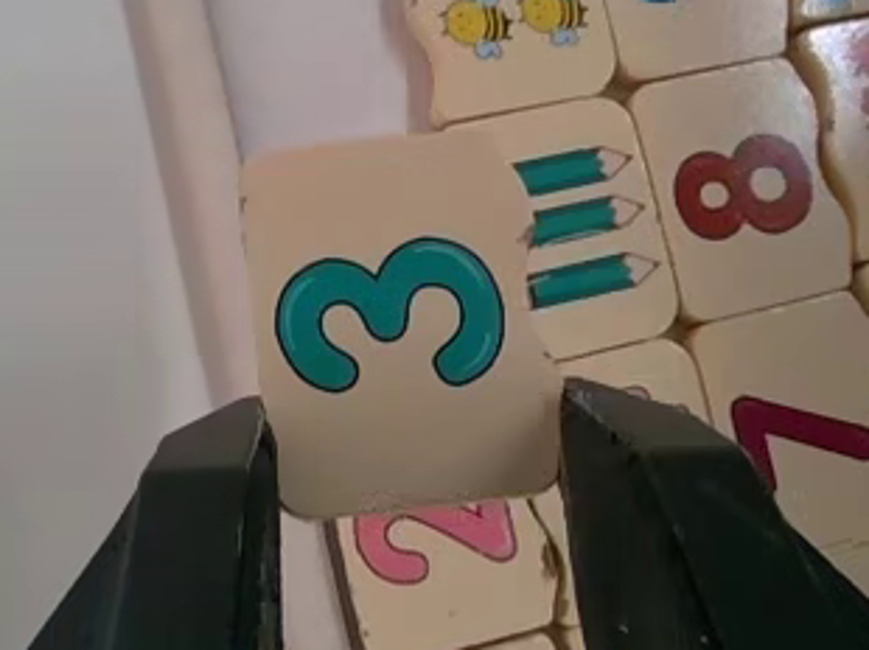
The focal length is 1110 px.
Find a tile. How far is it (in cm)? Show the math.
Position in the image: (410, 382)
Edge pixels: (379, 142), (425, 506)
Apparent span = √((425 - 379)² + (506 - 142)²) = 367 px
Real span ≈ 3.3 cm
Depth = focal length × real span / apparent span = 1110 × 3.3 / 367 = 10.0 cm
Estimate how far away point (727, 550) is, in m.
0.071
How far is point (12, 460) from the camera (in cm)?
14.7
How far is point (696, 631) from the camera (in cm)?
6.7
